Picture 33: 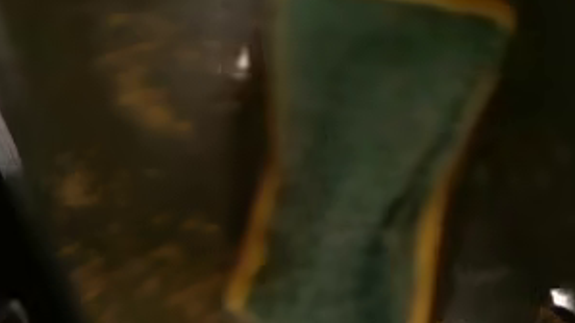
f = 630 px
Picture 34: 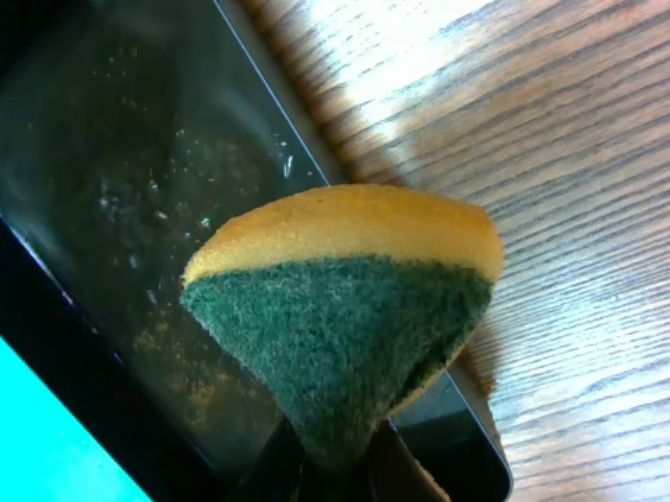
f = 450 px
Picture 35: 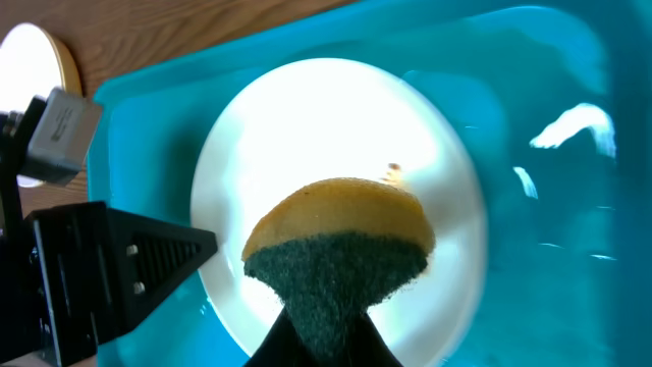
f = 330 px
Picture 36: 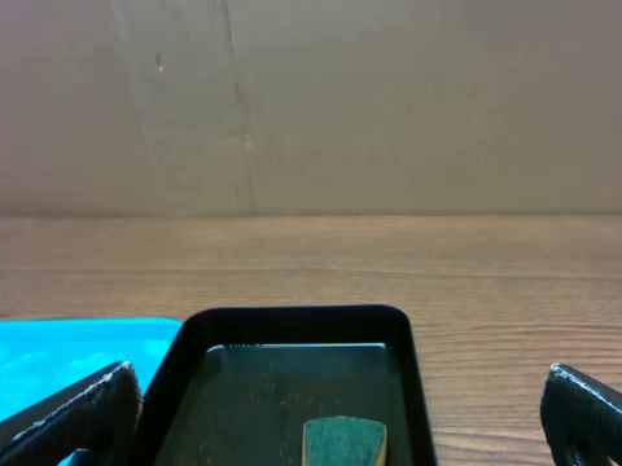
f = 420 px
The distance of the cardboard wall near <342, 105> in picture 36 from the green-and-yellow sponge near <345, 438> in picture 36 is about 0.43 m.
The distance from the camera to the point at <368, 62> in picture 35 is 0.19 m.
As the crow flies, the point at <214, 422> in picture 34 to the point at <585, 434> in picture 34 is 0.20 m.
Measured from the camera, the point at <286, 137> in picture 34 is 0.18 m away.
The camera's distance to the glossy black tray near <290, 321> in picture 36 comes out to 0.37 m.
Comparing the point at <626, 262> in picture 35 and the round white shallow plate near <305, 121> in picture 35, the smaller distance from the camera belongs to the point at <626, 262> in picture 35.
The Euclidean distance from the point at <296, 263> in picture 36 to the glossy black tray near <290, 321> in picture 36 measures 0.16 m.
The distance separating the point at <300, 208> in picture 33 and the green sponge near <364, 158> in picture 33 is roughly 0.02 m.
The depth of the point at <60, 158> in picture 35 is 0.16 m.
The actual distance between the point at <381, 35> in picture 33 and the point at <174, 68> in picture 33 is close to 0.06 m.
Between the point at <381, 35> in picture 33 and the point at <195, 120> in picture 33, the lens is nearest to the point at <381, 35> in picture 33.
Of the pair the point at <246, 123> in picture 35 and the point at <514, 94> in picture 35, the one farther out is the point at <246, 123> in picture 35.
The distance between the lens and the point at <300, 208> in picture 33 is 0.16 m.
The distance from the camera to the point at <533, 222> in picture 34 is 0.18 m.
